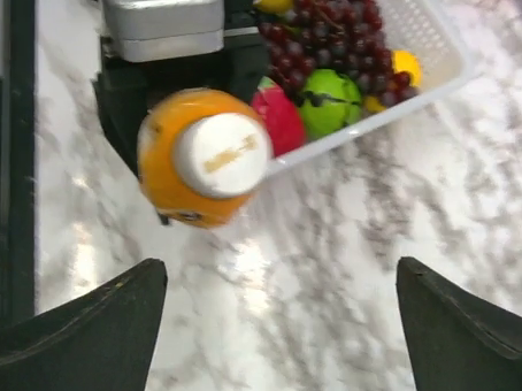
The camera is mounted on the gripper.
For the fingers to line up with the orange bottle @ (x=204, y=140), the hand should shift 0.027 meters to the left.
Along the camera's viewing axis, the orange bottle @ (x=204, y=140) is 0.161 meters out.
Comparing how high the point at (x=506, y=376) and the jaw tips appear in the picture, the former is lower.
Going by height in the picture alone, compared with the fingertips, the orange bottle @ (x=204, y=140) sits higher.
